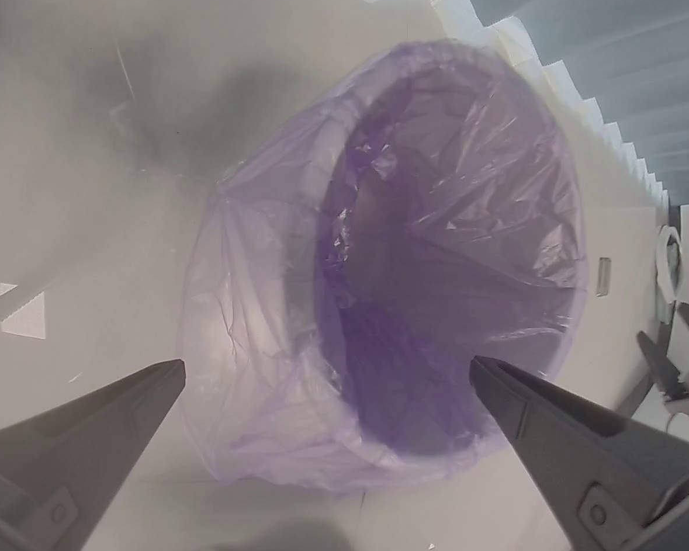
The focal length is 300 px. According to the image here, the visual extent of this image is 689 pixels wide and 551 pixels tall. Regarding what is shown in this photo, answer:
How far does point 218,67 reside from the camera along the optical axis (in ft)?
0.879

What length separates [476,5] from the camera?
376 mm

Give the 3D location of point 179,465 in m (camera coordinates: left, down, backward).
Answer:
(0.195, 0.244, -0.318)

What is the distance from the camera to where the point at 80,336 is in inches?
9.94

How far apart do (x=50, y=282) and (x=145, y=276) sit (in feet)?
0.348

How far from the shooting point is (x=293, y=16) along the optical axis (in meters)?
0.291

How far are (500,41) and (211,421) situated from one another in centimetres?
82.4

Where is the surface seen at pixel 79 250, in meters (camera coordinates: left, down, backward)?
(0.267, -0.014, -0.240)

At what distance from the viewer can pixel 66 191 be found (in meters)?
0.223

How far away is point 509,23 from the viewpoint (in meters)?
0.458

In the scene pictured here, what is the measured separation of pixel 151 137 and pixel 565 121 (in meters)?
0.881

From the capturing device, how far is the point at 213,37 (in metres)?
0.256

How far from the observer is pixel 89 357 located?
0.259m

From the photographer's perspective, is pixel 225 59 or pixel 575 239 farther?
pixel 225 59

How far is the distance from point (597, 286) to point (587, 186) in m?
0.295

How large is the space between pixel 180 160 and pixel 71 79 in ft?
0.520

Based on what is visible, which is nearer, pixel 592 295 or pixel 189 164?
pixel 189 164

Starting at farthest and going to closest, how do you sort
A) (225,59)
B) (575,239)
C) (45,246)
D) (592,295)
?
(592,295) > (225,59) > (45,246) > (575,239)

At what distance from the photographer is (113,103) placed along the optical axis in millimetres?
226

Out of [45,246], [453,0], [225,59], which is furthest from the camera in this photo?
[453,0]

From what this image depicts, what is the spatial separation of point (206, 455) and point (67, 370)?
0.620 ft

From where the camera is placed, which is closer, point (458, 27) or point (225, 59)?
point (225, 59)

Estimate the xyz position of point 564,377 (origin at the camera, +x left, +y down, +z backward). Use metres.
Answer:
(-0.579, 0.289, -0.704)
